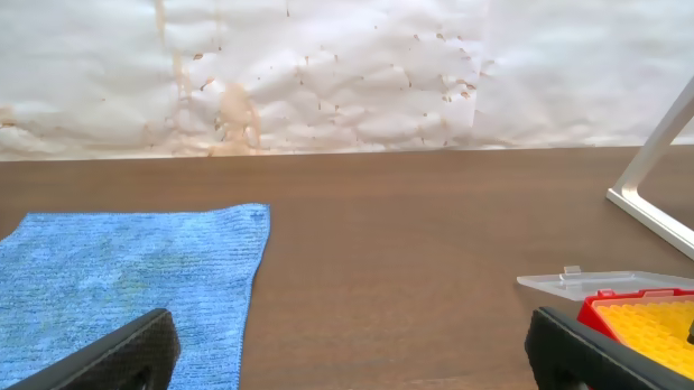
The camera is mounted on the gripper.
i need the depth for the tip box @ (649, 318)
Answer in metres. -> roughly 0.236 m
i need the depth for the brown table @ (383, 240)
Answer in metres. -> roughly 0.410 m
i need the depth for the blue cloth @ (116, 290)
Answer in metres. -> roughly 0.333 m
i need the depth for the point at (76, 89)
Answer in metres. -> roughly 0.548 m
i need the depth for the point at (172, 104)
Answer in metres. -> roughly 0.571 m
